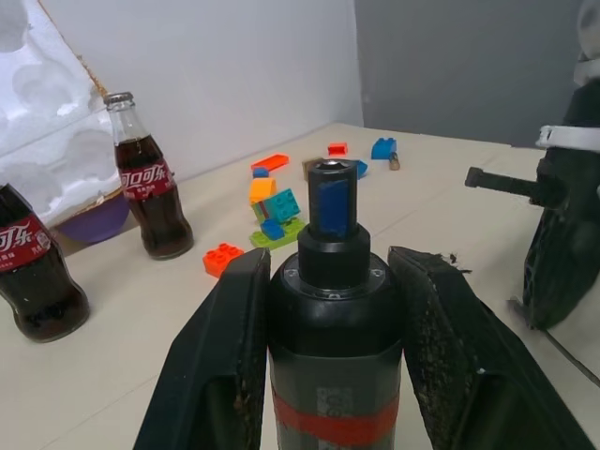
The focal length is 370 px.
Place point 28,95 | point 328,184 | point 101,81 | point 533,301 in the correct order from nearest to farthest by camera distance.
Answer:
1. point 328,184
2. point 533,301
3. point 28,95
4. point 101,81

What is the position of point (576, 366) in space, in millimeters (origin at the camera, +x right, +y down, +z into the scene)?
(171, 87, 227)

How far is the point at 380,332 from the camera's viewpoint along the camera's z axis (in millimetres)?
78

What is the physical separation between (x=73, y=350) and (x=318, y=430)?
0.316 m

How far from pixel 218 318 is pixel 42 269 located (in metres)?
0.321

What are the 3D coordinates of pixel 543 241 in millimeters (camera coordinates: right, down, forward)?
(139, 8, 210)

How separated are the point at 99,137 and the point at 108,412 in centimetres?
34.7

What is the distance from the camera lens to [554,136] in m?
0.190

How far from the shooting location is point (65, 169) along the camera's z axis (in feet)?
1.486

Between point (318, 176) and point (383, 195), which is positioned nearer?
point (318, 176)

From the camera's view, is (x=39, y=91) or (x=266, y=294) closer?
(x=266, y=294)

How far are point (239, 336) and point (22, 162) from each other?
486 mm

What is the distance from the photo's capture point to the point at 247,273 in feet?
0.265

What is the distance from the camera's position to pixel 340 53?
2.747ft

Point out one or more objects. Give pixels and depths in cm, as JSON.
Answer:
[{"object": "screwdriver", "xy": [332, 282], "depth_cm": 8.0}]

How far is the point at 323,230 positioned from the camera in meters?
0.079

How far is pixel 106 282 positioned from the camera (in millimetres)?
414

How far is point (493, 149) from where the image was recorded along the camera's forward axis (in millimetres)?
570
